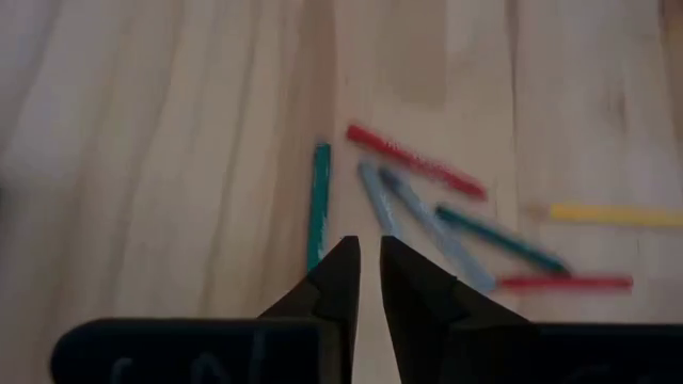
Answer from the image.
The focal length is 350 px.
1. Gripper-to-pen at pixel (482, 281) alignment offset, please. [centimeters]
right 6.4, down 5.0
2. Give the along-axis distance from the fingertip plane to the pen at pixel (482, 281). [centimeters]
6.0
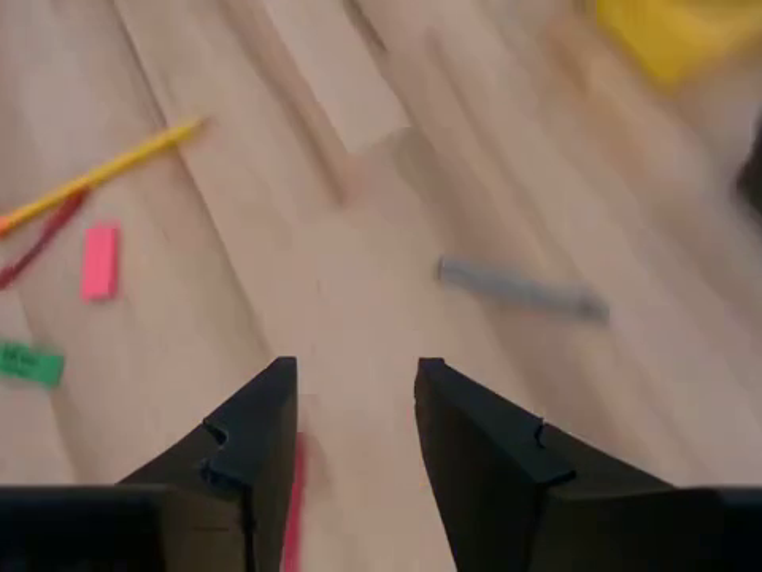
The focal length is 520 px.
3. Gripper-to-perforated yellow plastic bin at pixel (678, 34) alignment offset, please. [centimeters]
right 19.3, up 8.9
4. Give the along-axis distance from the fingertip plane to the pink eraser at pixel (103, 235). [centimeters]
22.2
